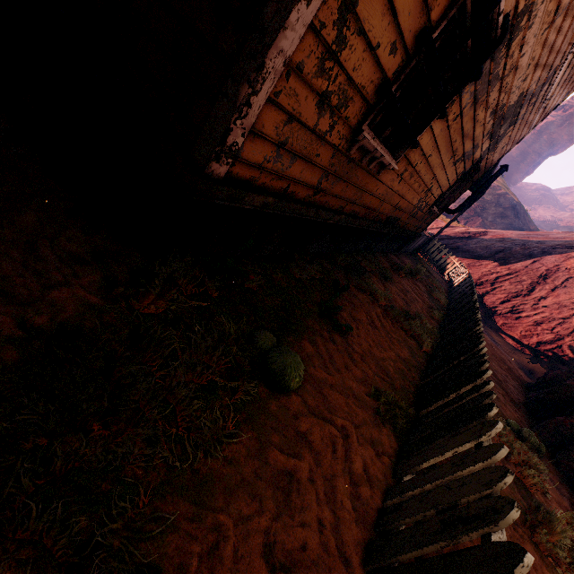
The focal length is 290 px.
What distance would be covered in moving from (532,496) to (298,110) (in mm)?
5434

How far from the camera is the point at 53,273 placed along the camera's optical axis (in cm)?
187

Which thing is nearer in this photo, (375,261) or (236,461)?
(236,461)

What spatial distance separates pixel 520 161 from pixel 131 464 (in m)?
85.8

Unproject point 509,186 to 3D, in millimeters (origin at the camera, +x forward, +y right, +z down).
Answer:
(66812, 51884, -23489)

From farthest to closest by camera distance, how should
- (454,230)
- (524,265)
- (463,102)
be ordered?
(454,230)
(524,265)
(463,102)

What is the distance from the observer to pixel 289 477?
6.41 ft

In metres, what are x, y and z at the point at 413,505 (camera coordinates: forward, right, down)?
(1.95, 0.86, 1.48)

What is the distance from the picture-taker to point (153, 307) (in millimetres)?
2039

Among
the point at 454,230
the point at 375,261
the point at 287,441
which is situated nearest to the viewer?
the point at 287,441

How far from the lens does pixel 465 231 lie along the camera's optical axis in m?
21.1

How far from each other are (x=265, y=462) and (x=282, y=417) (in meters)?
0.37

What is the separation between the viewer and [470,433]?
7.16 feet

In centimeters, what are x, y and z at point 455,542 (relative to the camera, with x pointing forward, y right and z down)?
(152, 89, 136)

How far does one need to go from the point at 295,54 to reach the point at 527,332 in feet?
47.0

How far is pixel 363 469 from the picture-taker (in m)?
2.39

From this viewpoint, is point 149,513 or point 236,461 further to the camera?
point 236,461

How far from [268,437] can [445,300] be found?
9.09 meters

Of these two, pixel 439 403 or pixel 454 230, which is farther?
pixel 454 230

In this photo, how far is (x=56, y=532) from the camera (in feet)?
3.64

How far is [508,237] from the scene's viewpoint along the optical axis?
747 inches

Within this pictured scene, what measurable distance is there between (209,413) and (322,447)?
3.21ft

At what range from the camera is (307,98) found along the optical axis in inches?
78.6
